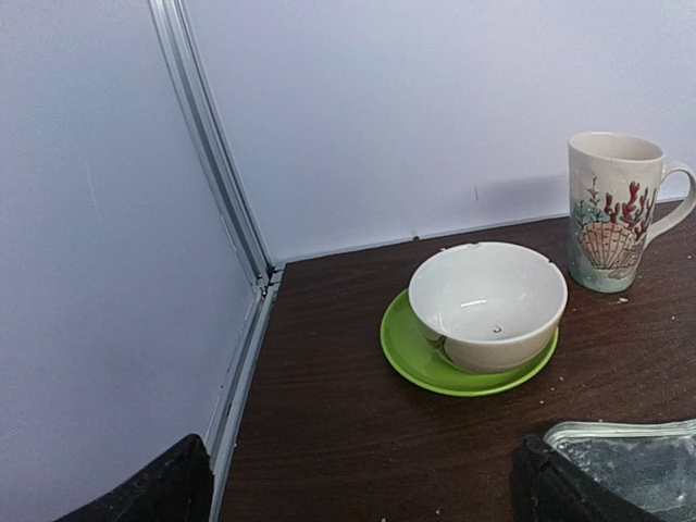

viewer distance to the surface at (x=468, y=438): 8.9 inches
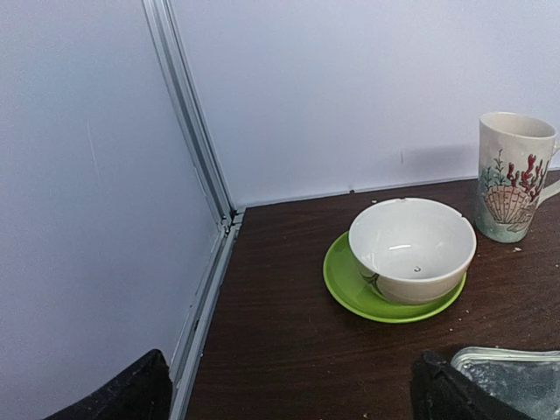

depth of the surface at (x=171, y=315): 12.6 inches
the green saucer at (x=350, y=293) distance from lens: 10.9 inches
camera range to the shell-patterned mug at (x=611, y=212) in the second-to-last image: 10.1 inches
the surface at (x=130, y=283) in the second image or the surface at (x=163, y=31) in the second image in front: the surface at (x=130, y=283) in the second image
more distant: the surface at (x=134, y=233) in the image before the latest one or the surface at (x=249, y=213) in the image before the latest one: the surface at (x=249, y=213) in the image before the latest one
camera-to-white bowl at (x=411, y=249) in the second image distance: 11.4 inches
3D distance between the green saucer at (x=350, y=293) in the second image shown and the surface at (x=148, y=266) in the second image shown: 8.6 inches
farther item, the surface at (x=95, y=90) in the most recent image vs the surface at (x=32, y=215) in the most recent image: the surface at (x=95, y=90) in the most recent image
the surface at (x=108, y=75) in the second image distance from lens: 9.9 inches
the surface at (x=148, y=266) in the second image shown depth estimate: 11.8 inches
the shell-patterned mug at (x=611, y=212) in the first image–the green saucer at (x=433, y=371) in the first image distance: 7.9 inches
